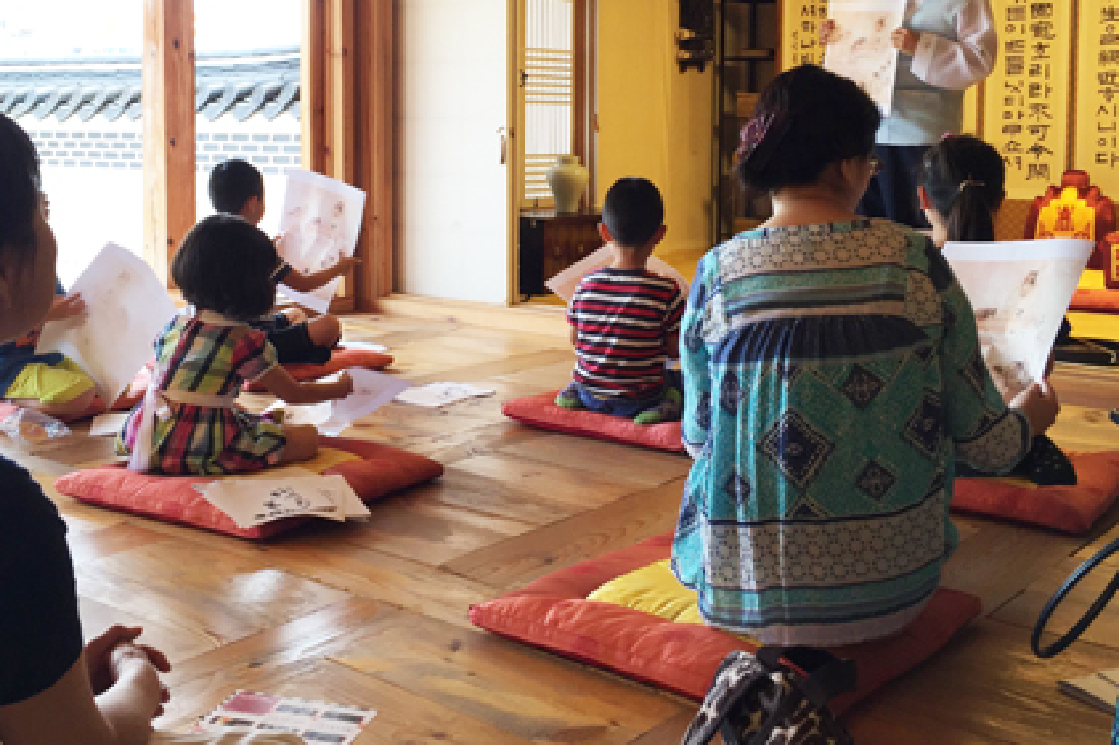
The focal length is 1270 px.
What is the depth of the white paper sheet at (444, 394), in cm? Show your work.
Endpoints: (395, 399), (494, 389)
True size ≈ 34.4 cm
Size in pixels = √((494 - 395)² + (399 - 389)²) = 100 px
Depth = focal length · true size / size in pixels = 1270 · 34.4 / 100 = 436.9 cm
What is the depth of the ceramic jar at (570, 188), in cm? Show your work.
Endpoints: (567, 154), (567, 214)
True size ≈ 33.0 cm
Size in pixels = 214 - 154 = 60 px
Depth = focal length · true size / size in pixels = 1270 · 33.0 / 60 = 698.5 cm
